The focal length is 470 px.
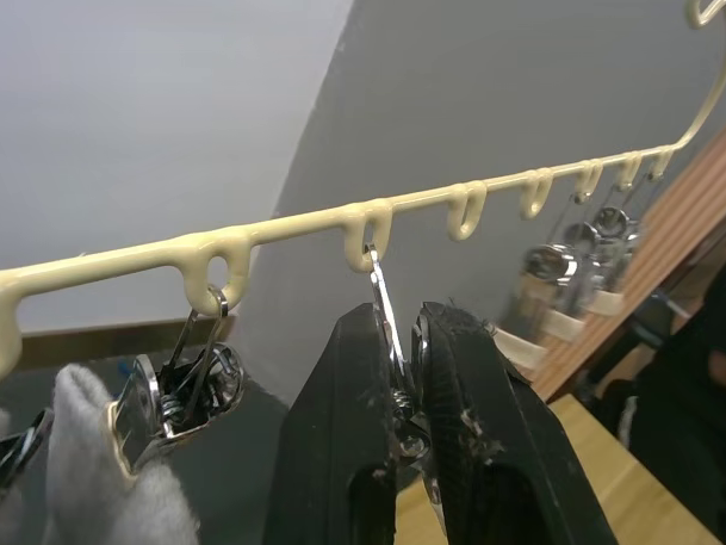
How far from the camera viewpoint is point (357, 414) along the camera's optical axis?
0.066 metres

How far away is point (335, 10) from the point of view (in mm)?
860

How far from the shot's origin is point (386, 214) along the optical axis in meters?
0.116

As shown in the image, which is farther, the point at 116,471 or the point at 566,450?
the point at 116,471

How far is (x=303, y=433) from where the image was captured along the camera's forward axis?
6.5 cm

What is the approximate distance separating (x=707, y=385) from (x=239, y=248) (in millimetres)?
1076

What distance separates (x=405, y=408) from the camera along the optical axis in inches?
3.26

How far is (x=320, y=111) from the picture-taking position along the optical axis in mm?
939

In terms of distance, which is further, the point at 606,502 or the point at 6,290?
the point at 606,502

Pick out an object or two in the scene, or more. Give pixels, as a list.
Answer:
- light grey sock (92, 481)

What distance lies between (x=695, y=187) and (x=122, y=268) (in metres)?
0.419

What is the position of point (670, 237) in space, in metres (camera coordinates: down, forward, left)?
(-0.028, 0.379, -0.252)

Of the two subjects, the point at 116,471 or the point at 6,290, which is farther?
the point at 116,471

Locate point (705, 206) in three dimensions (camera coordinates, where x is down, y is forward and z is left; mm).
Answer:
(-52, 364, -270)

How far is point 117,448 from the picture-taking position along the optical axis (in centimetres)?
12.5

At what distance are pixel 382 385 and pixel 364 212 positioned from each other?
50 millimetres

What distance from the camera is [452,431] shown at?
68 millimetres

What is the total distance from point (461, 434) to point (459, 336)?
19 mm
